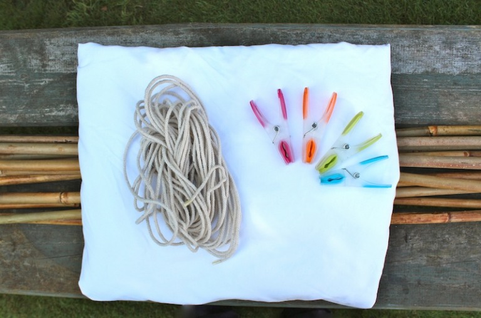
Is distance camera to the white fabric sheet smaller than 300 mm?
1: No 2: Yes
1
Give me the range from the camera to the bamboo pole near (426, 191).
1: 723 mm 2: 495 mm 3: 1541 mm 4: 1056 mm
1
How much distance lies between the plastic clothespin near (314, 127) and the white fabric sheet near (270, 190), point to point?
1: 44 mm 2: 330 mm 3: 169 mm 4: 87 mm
4
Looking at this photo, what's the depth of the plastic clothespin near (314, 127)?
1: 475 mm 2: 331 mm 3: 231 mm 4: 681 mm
4
